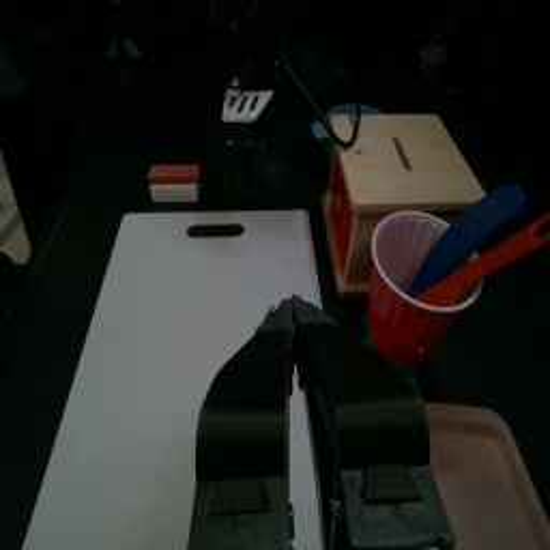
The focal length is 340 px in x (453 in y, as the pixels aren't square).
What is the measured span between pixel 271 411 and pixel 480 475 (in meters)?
0.344

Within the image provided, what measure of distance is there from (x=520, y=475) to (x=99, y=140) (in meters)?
0.744

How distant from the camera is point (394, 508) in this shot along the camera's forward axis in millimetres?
68

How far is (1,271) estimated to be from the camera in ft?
1.399

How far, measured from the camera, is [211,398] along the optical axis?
0.256 feet

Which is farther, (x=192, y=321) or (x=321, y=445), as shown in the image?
(x=192, y=321)

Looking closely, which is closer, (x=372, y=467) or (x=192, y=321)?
(x=372, y=467)

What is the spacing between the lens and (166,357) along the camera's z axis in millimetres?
381

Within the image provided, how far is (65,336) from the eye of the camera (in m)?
0.392

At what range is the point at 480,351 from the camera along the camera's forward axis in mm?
411

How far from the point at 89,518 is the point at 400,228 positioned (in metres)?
0.362

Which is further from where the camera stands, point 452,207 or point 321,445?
point 452,207

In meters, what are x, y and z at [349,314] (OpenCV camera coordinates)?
(0.092, 0.039, 0.430)

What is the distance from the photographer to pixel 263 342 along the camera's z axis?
4.05 inches

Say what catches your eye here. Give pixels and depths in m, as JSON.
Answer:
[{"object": "pinkish tray", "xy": [484, 475], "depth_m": 0.326}, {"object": "red cup", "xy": [402, 325], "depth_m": 0.319}, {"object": "board", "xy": [172, 368], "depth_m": 0.374}]

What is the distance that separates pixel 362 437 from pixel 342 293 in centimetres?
37.6

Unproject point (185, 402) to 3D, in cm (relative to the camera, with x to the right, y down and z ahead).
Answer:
(-9.5, 10.1, 35.1)

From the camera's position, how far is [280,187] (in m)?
0.578
